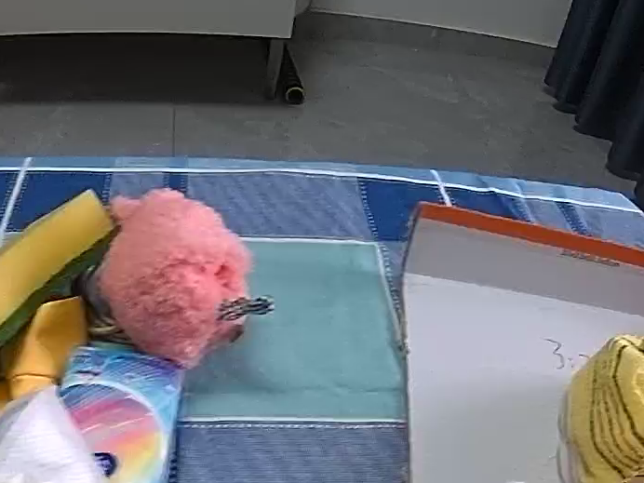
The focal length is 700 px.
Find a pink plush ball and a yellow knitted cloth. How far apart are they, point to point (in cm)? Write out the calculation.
Pink plush ball: at (178, 288), depth ≈ 28.2 cm
Yellow knitted cloth: at (627, 421), depth ≈ 27.7 cm
Offset across the image ≈ 20.0 cm
Depth offset = 28.2 − 27.7 = 0.5 cm
Straight-line distance = √(offset across the image² + depth offset²) = √(20.0² + 0.5²) = 20.0 cm
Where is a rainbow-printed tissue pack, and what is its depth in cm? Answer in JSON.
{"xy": [127, 427], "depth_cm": 27.8}
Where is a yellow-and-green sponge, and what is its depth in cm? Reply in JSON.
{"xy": [7, 294], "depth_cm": 28.1}
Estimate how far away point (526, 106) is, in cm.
153.7
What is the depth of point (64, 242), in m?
0.308
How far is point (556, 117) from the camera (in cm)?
152.9
